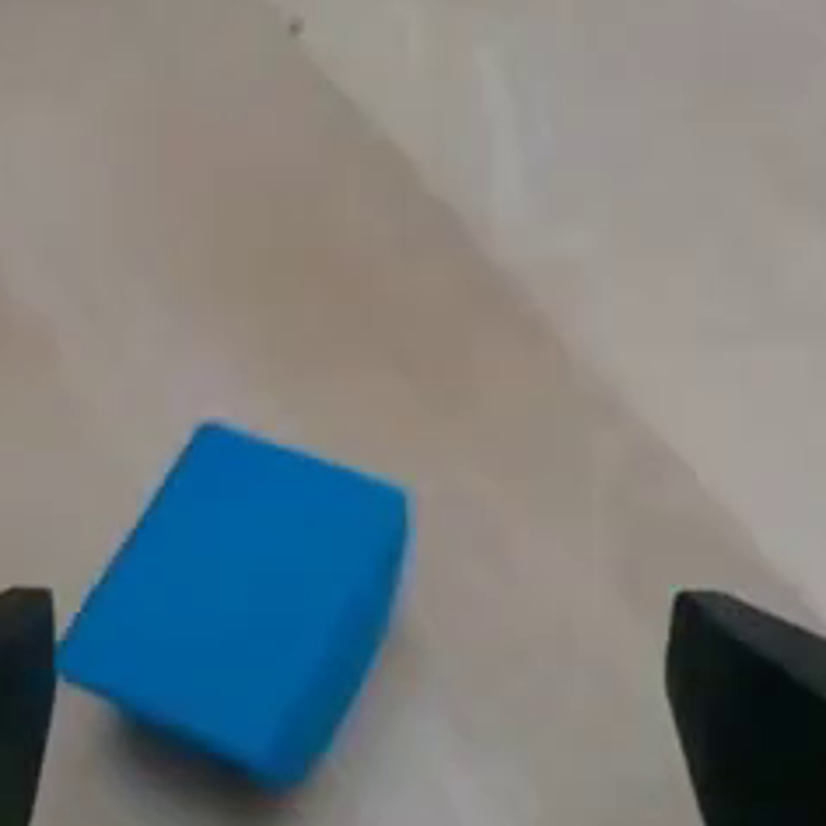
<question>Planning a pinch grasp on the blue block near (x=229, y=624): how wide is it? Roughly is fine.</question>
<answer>Just about 3 centimeters.</answer>
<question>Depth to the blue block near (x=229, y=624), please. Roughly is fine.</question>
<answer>13 centimeters, roughly.</answer>
